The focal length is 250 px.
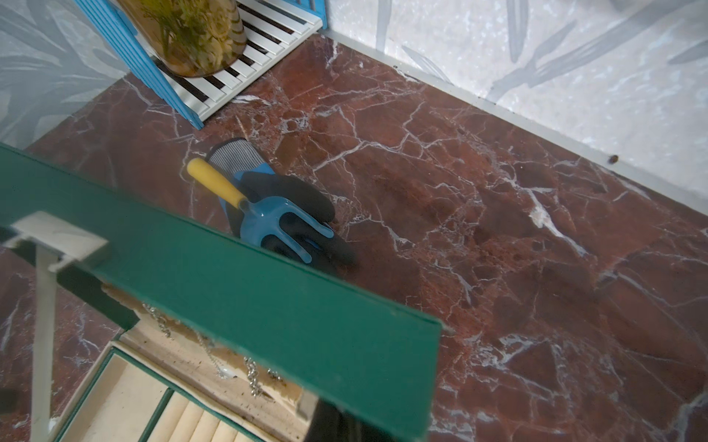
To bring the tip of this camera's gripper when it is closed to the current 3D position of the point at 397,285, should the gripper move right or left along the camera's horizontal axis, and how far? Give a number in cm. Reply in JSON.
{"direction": "right", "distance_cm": 5.5}

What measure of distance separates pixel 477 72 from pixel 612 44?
137mm

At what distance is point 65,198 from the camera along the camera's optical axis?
0.093 meters

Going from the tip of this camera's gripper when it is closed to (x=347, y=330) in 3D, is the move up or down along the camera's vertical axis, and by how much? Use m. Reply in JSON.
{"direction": "up", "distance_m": 0.024}

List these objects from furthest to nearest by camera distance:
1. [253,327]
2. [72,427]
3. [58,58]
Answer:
[58,58]
[72,427]
[253,327]

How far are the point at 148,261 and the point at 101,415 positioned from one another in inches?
9.63

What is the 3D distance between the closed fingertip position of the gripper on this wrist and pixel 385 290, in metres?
0.179

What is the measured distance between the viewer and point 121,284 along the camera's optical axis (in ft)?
0.236

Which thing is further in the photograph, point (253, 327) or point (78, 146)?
point (78, 146)

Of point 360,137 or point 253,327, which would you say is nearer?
point 253,327

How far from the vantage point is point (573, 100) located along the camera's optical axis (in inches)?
12.15

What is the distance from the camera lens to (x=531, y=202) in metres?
0.291

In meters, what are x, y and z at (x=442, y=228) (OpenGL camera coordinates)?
(0.112, -0.007, -0.288)

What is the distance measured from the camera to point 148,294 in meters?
0.070

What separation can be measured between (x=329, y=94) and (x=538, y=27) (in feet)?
0.879

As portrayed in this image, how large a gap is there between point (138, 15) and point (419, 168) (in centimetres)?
43.7

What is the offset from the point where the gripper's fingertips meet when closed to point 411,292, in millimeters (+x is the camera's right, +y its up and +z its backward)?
(70, -19, -170)

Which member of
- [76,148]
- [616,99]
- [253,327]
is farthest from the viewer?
[76,148]

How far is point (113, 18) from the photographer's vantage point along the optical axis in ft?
0.849

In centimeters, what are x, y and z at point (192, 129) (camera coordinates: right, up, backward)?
(-23.6, 13.4, -38.3)

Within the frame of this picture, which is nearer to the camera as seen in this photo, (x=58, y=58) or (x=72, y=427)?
(x=72, y=427)

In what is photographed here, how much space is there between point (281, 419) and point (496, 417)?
0.614ft

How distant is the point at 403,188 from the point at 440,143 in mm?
81

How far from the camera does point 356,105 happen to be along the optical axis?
1.217ft

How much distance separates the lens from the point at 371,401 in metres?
0.057

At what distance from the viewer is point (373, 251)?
0.285 metres

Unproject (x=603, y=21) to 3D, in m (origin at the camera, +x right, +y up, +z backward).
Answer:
(0.260, 0.189, -0.250)
